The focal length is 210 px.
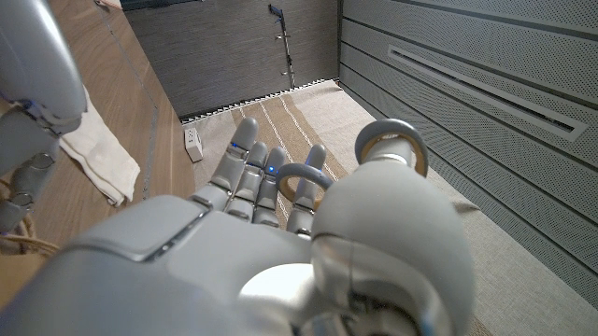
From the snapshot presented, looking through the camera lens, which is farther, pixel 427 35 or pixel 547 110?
pixel 427 35

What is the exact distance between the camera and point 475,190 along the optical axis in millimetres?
1367

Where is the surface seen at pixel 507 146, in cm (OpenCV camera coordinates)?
(111.4, -14.5, 112.7)

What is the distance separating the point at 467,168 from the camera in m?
1.37

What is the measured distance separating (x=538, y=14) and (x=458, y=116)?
0.52 m

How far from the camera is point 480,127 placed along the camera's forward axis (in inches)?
48.28

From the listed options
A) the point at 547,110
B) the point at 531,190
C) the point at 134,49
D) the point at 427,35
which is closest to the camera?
the point at 134,49

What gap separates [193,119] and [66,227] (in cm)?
95.6

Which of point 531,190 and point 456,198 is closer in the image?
point 456,198

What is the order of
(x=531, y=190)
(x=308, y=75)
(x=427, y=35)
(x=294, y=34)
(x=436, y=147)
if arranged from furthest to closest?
(x=308, y=75) → (x=294, y=34) → (x=436, y=147) → (x=427, y=35) → (x=531, y=190)

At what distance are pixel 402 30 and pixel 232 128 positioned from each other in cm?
140.9

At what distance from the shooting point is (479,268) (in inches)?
21.23

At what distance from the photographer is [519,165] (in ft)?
3.61

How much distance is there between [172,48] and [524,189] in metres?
2.52

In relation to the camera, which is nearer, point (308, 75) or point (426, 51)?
point (426, 51)

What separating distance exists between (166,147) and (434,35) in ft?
5.27

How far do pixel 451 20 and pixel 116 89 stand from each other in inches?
63.42

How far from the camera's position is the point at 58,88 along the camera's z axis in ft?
0.46

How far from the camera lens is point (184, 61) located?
1.74 metres

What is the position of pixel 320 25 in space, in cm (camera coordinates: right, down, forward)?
(17.0, -135.1, 203.2)

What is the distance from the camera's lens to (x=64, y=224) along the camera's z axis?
23.3 centimetres

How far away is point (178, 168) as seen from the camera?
2.300 feet

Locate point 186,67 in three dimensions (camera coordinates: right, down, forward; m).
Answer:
(-0.992, -0.847, 1.772)
